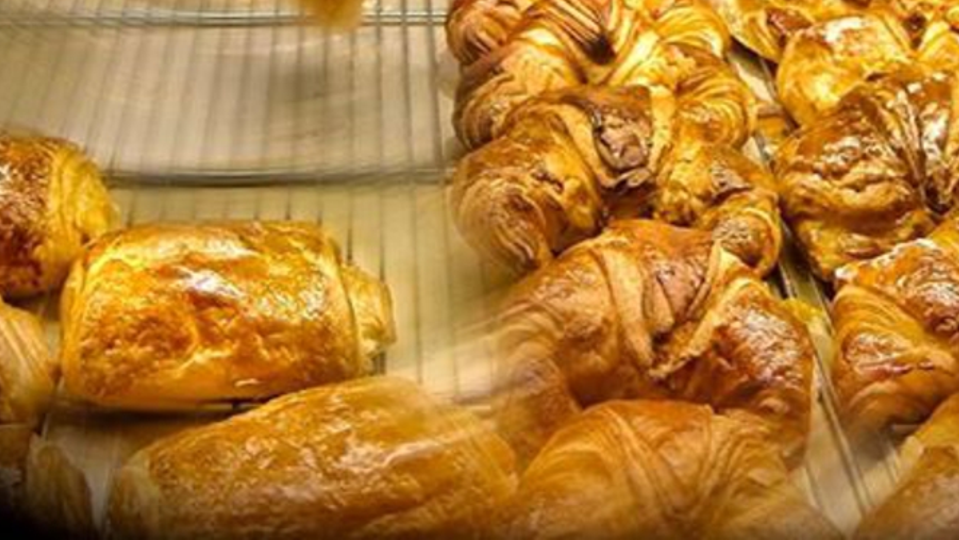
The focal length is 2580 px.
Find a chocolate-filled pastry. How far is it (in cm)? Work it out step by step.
Pixel: (216, 315)
Endpoints: (63, 325), (387, 302)
Apparent size = sqrt((387 - 63)^2 + (325 - 302)^2) = 325 px
Actual size: about 13.4 cm
Distance = focal length * actual size / apparent size = 2580 * 13.4 / 325 = 106.4 cm
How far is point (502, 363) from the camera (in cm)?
99.1
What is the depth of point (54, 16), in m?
1.037
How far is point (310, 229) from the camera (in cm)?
109.0
